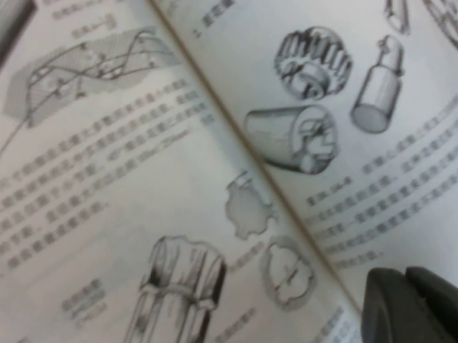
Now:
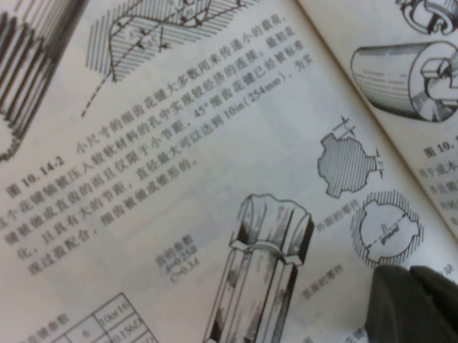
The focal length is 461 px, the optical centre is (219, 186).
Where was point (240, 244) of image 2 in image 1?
[152, 288]
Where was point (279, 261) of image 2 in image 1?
[191, 305]
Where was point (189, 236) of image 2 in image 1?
[98, 280]
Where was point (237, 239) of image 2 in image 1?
[148, 282]
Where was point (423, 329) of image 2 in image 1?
on the gripper
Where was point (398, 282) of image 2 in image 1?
on the gripper
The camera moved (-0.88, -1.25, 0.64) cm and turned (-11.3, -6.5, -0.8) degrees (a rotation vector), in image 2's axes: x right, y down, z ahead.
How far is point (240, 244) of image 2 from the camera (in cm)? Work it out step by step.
Match in image 1: (152, 288)
Lens distortion: small
Corrected for the turn = (152, 288) rotated by (11.3, 6.5, 0.8) degrees = (205, 194)
Disparity in y = 194 - 244 = -50 px
Pixels from centre = 194 - 186 = 8 px
Depth = (focal length · move down - pixels from centre · move ahead) / disparity = (461 · (-1.25) - 8 · 0.64) / (-50) = (-576.25 - 5.12) / (-50) = -581.37 / (-50) = 11.6 cm
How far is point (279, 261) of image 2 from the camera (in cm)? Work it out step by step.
Match in image 1: (191, 305)
Lens distortion: small
Corrected for the turn = (191, 305) rotated by (11.3, 6.5, 0.8) degrees = (243, 211)
Disparity in y = 211 - 261 = -50 px
Pixels from centre = 211 - 186 = 25 px
Depth = (focal length · move down - pixels from centre · move ahead) / disparity = (461 · (-1.25) - 25 · 0.64) / (-50) = (-576.25 - 16) / (-50) = -592.25 / (-50) = 11.8 cm
